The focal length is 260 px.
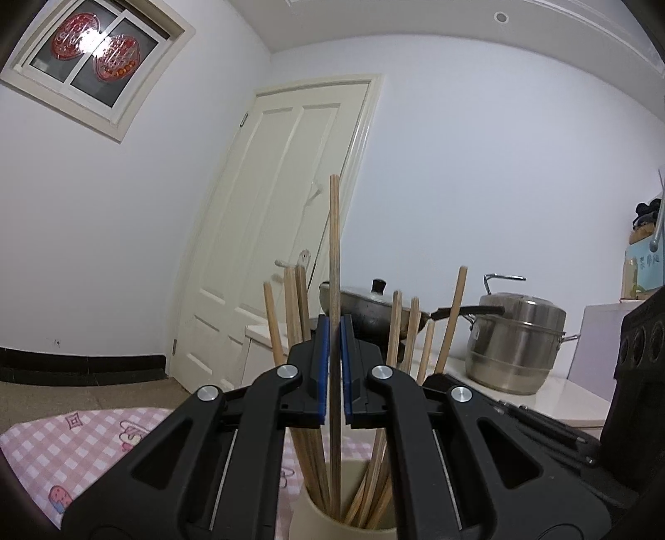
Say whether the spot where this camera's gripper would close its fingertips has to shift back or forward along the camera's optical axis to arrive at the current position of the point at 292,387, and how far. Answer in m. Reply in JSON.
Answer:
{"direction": "back", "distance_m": 0.056}

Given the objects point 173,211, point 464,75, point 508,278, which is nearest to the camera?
point 508,278

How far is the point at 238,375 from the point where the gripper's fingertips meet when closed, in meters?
0.527

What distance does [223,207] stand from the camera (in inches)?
53.12

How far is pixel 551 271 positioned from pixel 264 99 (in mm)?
1844

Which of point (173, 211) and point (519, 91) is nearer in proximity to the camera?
point (519, 91)

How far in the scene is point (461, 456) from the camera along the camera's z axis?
0.147ft

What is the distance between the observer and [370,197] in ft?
3.411

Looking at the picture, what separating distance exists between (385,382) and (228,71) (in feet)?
6.332

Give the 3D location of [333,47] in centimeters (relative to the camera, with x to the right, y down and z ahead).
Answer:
(-1.4, -144.2, 134.5)

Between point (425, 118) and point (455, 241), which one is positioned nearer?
point (455, 241)

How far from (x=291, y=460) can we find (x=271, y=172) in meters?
1.271

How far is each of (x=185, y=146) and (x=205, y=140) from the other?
6.01 inches

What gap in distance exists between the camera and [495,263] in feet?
2.662

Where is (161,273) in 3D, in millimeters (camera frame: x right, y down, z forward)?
(-1015, 95, 1262)

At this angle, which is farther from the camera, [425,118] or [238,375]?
[425,118]

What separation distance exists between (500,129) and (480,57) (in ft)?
1.897

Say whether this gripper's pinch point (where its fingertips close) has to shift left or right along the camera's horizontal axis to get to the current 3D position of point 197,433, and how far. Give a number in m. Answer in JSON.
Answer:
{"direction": "left", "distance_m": 0.035}

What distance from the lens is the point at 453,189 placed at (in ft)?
3.009

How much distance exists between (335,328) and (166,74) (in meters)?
1.644

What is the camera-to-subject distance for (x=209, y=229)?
1.362 metres

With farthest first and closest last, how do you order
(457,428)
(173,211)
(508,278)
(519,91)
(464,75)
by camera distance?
(173,211) → (464,75) → (519,91) → (508,278) → (457,428)

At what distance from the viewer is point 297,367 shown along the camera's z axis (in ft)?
0.264

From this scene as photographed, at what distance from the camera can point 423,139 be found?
99.8cm

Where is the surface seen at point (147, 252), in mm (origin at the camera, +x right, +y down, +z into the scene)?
(-1043, -23, 1158)

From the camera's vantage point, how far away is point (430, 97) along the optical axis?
1.021 metres

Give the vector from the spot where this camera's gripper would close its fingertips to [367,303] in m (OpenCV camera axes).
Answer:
(0.073, 0.070, 0.448)
